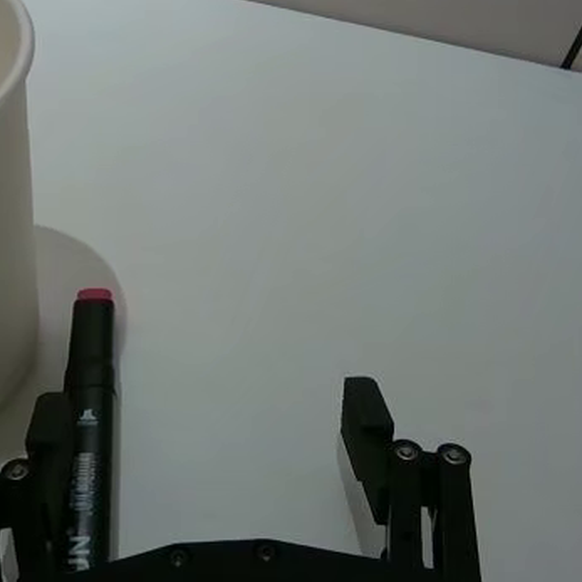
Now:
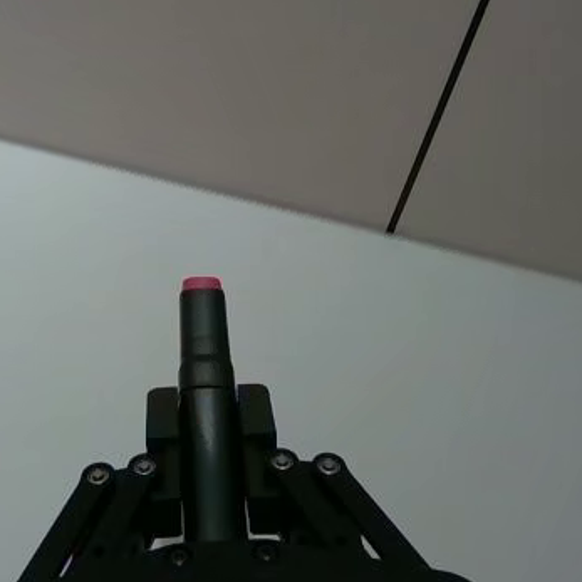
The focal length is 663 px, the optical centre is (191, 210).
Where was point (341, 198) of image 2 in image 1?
[509, 31]
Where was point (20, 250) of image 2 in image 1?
[164, 85]
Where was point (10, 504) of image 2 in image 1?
[167, 315]
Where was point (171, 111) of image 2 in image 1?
out of view
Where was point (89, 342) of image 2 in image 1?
[237, 173]
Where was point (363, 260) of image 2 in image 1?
[532, 98]
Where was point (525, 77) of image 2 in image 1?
out of view
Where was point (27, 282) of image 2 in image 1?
[173, 115]
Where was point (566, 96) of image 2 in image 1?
out of view
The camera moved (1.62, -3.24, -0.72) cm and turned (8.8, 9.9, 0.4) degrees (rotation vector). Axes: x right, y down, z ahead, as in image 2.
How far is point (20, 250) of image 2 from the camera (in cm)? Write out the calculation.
Match in image 1: (164, 85)
Lens distortion: small
Corrected for the turn = (164, 85) rotated by (-8.8, -9.9, -0.4) degrees = (48, 188)
Parallax in y = 188 − 250 = -62 px
Pixels from centre = 188 − 210 = -22 px
Depth = (focal length × move down − pixels from centre × move ahead) ÷ parallax = (663 × (-3.24) − (-22) × (-0.72)) ÷ (-62) = (-2148.12 − 15.84) ÷ (-62) = -2163.96 ÷ (-62) = 34.9 cm
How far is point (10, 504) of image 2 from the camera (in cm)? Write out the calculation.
Match in image 1: (167, 315)
Lens distortion: small
Corrected for the turn = (167, 315) rotated by (-8.8, -9.9, -0.4) degrees = (48, 427)
Parallax in y = 427 − 504 = -77 px
Pixels from centre = 427 − 210 = 217 px
Depth = (focal length × move down − pixels from centre × move ahead) ÷ parallax = (663 × (-3.24) − 217 × (-0.72)) ÷ (-77) = (-2148.12 − (-156.24)) ÷ (-77) = -1991.88 ÷ (-77) = 25.9 cm
